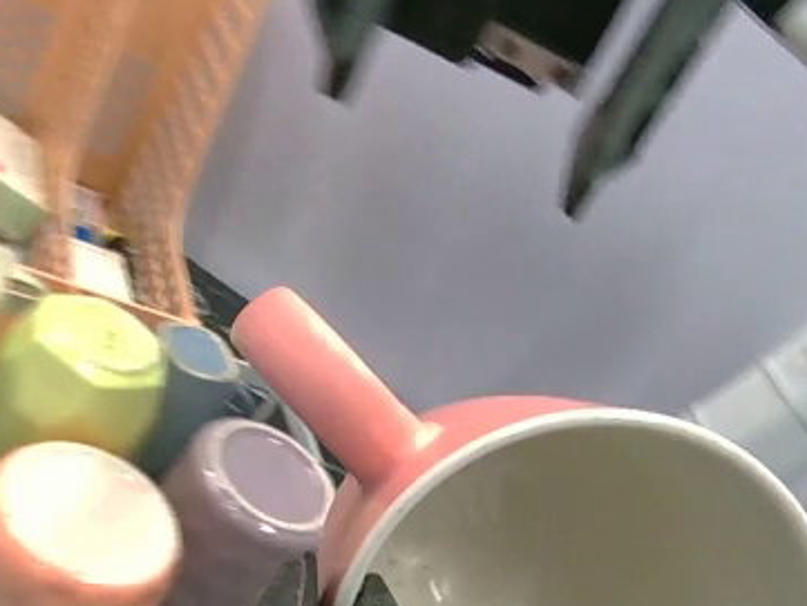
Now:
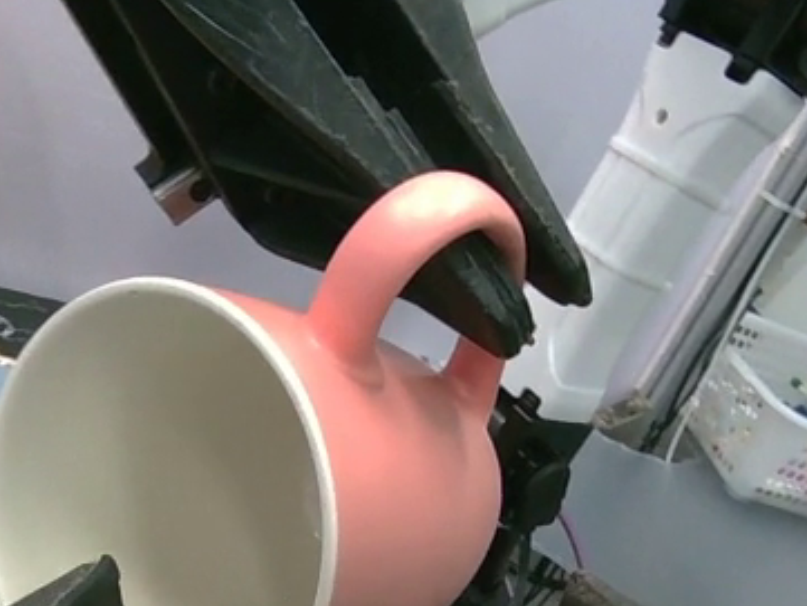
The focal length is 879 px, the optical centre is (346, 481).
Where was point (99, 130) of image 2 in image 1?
[341, 181]
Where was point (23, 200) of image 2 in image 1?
[257, 211]
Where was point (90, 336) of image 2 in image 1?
hidden
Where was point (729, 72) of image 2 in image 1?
out of view
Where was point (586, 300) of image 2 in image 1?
moved
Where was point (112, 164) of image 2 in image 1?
[340, 211]
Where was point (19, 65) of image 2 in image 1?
[301, 108]
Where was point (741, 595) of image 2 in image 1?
out of view
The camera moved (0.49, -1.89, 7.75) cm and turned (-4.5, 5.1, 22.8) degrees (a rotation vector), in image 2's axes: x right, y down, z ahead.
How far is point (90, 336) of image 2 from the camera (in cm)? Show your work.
Same point in image 1: hidden, so can't triangulate
Depth ≈ 15.6 cm
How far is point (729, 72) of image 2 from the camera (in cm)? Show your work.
Same point in image 1: out of view, so can't triangulate
Depth ≈ 39.6 cm
